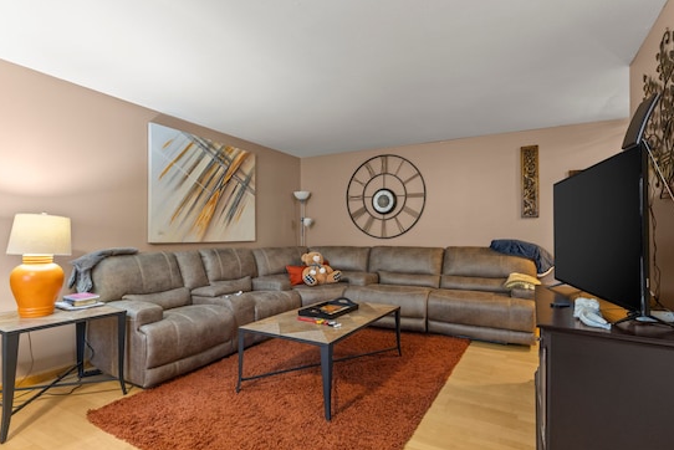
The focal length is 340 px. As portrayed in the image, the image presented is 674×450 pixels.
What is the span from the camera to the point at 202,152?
3819 mm

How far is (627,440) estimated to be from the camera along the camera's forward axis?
1.18m

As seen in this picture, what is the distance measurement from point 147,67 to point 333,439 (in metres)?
2.71

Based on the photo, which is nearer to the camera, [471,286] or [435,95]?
[435,95]

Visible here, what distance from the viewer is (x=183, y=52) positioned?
2262mm

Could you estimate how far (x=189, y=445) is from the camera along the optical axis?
68.4 inches

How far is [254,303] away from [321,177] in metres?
2.72

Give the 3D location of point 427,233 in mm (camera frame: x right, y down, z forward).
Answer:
(1234, 108, 4667)

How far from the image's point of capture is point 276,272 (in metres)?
4.35

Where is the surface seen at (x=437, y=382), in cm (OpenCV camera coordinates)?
(71, 112, 243)

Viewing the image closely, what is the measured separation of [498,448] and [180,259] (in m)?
2.96

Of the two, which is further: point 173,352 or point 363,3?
point 173,352

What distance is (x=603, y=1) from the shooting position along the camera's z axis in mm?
1753

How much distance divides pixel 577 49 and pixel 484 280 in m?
2.41

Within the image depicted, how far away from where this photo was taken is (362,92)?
296cm

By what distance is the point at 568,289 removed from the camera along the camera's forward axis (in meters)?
2.43

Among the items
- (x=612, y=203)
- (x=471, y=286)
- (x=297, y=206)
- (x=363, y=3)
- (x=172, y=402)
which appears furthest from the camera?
(x=297, y=206)

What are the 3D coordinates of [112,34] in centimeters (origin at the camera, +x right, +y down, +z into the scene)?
(-134, -114, 205)

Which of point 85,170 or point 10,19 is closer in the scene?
point 10,19

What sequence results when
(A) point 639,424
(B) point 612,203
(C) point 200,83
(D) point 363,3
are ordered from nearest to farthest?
(A) point 639,424
(B) point 612,203
(D) point 363,3
(C) point 200,83

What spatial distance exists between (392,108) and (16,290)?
10.4ft

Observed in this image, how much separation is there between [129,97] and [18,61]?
76 cm

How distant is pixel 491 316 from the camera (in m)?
3.22
